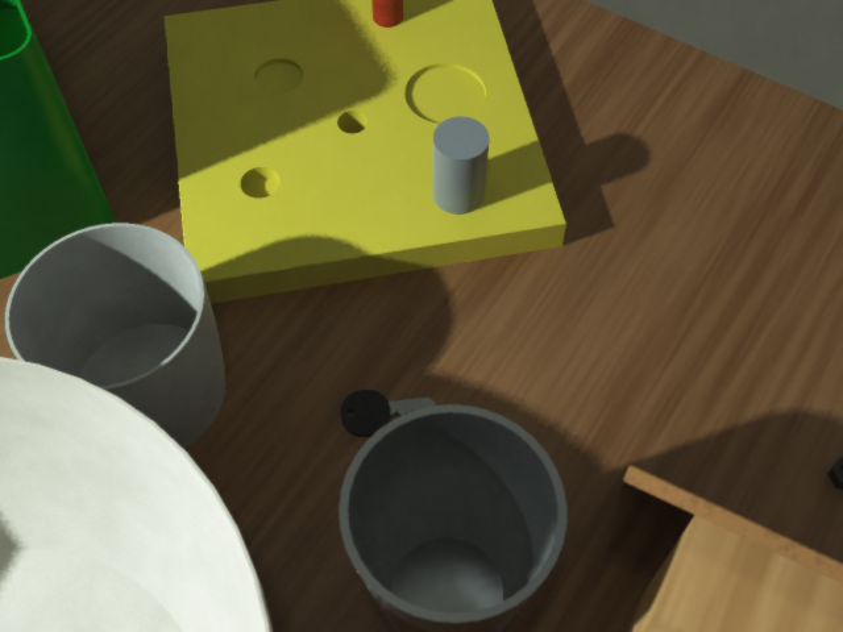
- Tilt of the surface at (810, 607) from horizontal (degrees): 0
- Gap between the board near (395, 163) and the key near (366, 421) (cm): 6
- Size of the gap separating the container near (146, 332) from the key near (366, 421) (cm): 5
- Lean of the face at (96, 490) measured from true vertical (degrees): 26
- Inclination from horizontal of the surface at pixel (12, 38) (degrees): 0
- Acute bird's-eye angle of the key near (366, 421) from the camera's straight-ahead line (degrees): 88
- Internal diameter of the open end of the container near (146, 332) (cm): 8
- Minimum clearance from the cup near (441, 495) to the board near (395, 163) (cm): 13
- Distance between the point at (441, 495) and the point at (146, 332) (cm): 18
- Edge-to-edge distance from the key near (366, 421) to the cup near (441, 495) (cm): 5
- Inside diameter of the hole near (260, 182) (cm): 2
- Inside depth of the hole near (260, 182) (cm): 1
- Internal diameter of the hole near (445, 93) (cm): 4
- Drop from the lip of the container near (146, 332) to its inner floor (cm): 7
